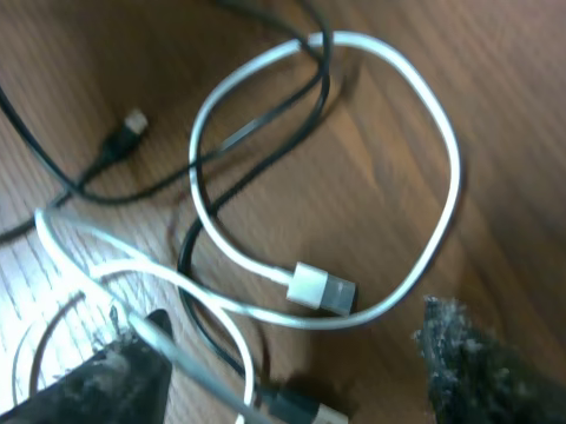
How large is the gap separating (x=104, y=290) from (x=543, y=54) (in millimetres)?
232

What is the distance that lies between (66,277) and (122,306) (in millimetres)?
27

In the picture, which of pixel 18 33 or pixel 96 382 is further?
pixel 18 33

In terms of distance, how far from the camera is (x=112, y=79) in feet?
0.58

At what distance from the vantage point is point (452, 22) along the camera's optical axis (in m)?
0.19

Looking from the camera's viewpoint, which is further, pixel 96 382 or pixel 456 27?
pixel 456 27

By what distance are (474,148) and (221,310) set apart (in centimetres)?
13.5

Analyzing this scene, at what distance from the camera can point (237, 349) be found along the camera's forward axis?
15.8cm

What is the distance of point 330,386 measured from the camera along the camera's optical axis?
0.510 feet

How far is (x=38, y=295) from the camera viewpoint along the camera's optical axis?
16.0cm

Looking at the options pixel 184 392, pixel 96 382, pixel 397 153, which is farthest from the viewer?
pixel 397 153

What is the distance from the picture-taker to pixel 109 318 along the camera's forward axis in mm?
158

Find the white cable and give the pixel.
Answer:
[451, 153]

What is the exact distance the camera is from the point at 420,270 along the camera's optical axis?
164 mm

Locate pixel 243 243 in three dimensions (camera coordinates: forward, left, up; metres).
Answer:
(0.165, 0.017, -0.013)

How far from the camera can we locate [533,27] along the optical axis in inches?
7.39

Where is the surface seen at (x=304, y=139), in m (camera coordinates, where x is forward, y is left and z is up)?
(0.174, -0.010, 0.033)
